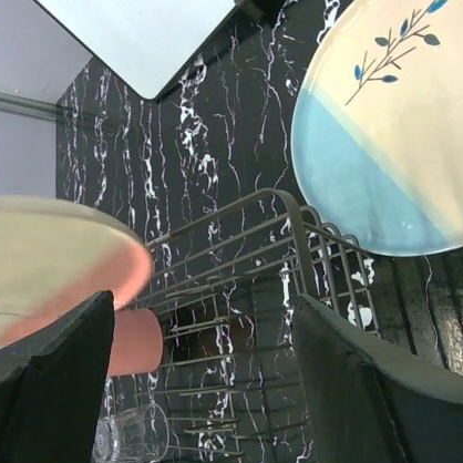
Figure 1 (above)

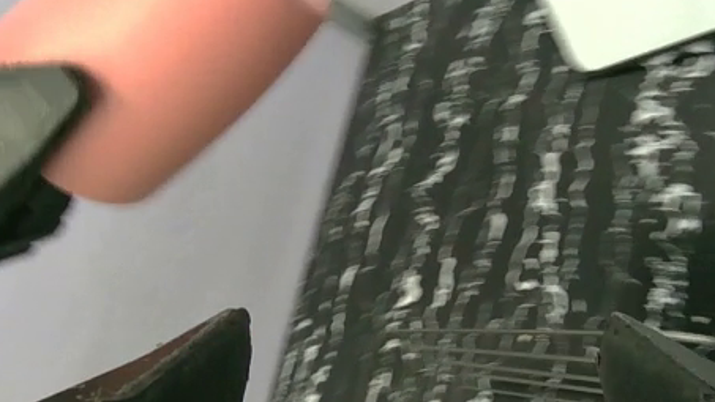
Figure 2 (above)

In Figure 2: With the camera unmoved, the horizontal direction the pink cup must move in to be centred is right.
